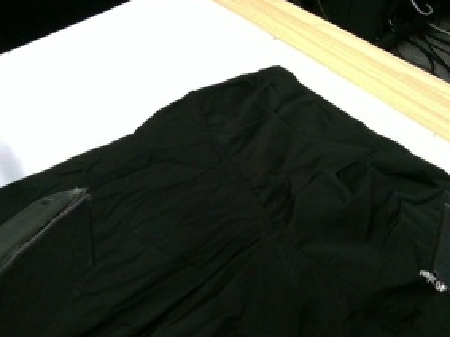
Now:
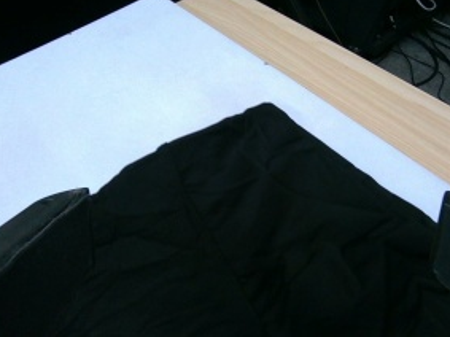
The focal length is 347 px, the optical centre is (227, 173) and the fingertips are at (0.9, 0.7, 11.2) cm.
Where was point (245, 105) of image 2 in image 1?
[258, 67]
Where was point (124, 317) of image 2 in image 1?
[160, 219]
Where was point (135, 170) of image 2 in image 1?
[167, 113]
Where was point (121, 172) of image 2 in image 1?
[155, 115]
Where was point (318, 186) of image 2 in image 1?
[319, 128]
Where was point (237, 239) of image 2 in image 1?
[252, 163]
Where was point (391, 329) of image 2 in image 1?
[375, 227]
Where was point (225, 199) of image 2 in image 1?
[241, 135]
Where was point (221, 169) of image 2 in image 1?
[238, 113]
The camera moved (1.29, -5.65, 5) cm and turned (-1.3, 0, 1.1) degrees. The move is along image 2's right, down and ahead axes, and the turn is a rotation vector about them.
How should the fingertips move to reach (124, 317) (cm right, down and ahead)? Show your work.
In image 1: (160, 219)
Lens distortion: small
With the camera's turn undone = (160, 219) rotated by (1.3, 0, -1.1) degrees = (161, 212)
Parallax in y = 212 − 317 = -105 px
Pixels from centre = 212 − 173 = 39 px
Depth = (focal length × move down − pixels from centre × move ahead) ÷ parallax = (347 × (-5.65) − 39 × 5) ÷ (-105) = (-1960.55 − 195) ÷ (-105) = -2155.55 ÷ (-105) = 20.5 cm
Right of the camera = (x − centre x) × depth ÷ focal length = (124 − 227) × 20.5 ÷ 347 = -6.1 cm
Down from the camera = (y − centre y) × depth ÷ focal length = (317 − 173) × 20.5 ÷ 347 = 8.5 cm
Offset = (right, down, depth) − fingertips = (-6.1, 8.5, 20.5) − (0.9, 0.7, 11.2) = (-7.0, 7.8, 9.3) cm
Between the fingers? no
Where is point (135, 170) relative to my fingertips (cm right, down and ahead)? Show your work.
In image 1: (167, 113)
Lens distortion: small
With the camera's turn undone = (167, 113) rotated by (1.3, 0, -1.1) degrees = (166, 106)
Parallax in y = 106 − 170 = -64 px
Pixels from centre = 106 − 173 = -67 px
Depth = (focal length × move down − pixels from centre × move ahead) ÷ parallax = (347 × (-5.65) − (-67) × 5) ÷ (-64) = (-1960.55 − (-335)) ÷ (-64) = -1625.55 ÷ (-64) = 25.4 cm
Right of the camera = (x − centre x) × depth ÷ focal length = (135 − 227) × 25.4 ÷ 347 = -6.7 cm
Down from the camera = (y − centre y) × depth ÷ focal length = (170 − 173) × 25.4 ÷ 347 = -0.2 cm
Offset = (right, down, depth) − fingertips = (-6.7, -0.2, 25.4) − (0.9, 0.7, 11.2) = (-7.6, -0.9, 14.2) cm
Between the fingers? no
